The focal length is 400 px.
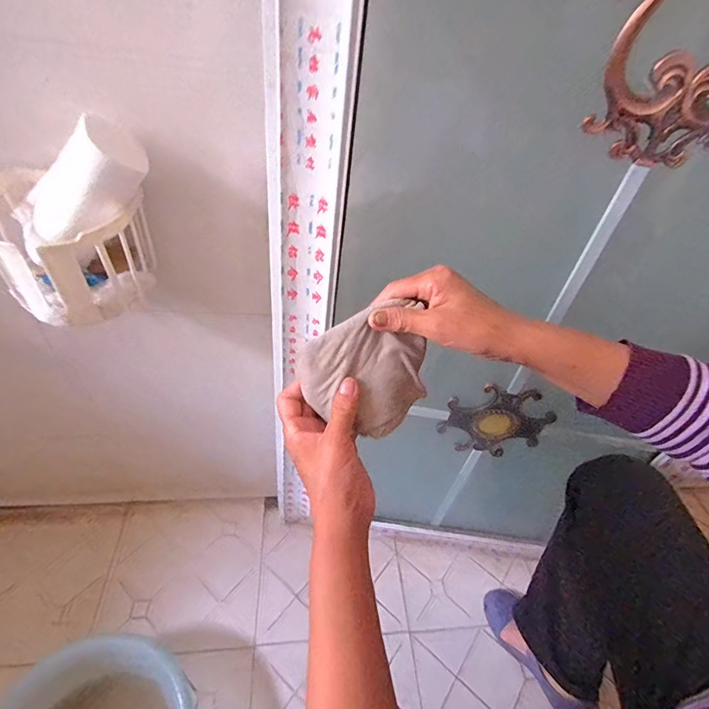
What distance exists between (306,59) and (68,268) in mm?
279

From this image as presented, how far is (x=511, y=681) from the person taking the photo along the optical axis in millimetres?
739

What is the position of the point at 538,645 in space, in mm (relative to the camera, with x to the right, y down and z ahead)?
(310, 489, 673)

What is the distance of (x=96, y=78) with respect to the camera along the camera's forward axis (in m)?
0.378

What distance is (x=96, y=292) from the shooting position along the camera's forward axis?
15.87 inches

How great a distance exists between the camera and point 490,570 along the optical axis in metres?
0.876

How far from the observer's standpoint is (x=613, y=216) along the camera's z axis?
38.9 cm

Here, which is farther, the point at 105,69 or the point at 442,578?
the point at 442,578

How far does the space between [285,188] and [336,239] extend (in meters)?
0.071

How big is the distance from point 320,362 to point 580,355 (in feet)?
0.685

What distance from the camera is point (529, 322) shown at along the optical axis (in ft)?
1.060

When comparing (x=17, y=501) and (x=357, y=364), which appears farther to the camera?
(x=17, y=501)

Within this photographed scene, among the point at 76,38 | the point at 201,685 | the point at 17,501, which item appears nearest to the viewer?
the point at 76,38

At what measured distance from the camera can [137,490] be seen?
2.918ft

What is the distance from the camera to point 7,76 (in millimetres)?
372

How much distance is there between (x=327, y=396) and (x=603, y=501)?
1.476 ft

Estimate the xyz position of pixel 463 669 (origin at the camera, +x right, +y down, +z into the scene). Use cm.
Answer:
(20.4, 58.9, 74.9)

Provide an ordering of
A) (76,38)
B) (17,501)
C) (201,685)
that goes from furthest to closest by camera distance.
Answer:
1. (17,501)
2. (201,685)
3. (76,38)

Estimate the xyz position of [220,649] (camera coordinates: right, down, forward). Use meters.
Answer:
(-0.243, 0.535, 0.724)

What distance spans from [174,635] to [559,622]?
660 mm

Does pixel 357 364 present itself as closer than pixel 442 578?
Yes

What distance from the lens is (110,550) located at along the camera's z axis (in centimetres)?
83.0

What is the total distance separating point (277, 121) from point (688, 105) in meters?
0.339
